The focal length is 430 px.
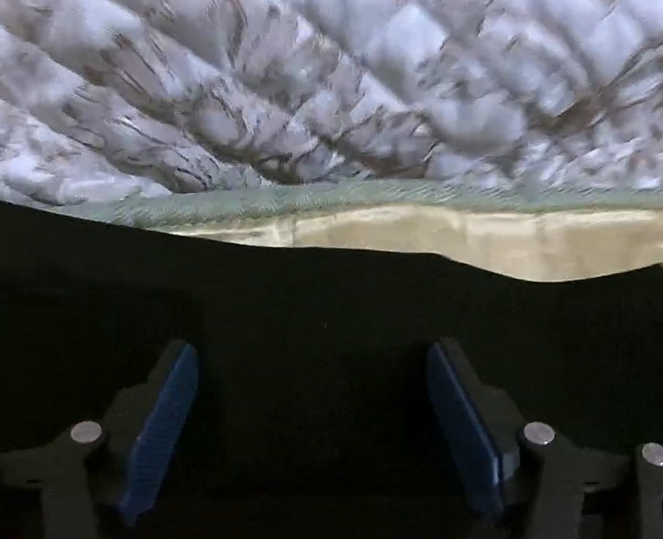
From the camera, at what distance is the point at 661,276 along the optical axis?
138mm

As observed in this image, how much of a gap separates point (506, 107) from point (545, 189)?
0.040 meters

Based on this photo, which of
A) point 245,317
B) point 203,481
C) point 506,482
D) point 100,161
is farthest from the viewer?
point 100,161

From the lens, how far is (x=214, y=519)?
0.103 m

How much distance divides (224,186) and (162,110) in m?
0.040

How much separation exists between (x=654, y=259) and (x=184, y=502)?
0.654ft

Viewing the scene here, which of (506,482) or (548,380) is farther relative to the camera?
(548,380)

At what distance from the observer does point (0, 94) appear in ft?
0.410

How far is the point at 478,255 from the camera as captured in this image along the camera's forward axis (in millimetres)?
147

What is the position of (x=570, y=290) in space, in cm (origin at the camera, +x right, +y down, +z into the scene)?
(8.7, 0.9, 14.0)

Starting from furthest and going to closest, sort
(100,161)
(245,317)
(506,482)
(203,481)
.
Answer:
(100,161)
(245,317)
(203,481)
(506,482)

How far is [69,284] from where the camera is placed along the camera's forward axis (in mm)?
128

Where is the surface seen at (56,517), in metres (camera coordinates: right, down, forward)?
(-0.044, 0.042, 0.052)

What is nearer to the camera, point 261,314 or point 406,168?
point 261,314

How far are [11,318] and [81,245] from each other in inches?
1.48

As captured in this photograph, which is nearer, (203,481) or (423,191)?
(203,481)

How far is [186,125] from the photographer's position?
0.154 meters

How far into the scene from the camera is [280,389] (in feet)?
0.409

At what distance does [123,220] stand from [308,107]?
0.084 meters

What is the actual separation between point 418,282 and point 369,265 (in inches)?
0.68

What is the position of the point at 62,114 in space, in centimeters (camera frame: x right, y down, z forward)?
(-10.6, -6.0, 13.9)

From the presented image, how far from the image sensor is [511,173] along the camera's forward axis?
188mm

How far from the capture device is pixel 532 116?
0.168 m
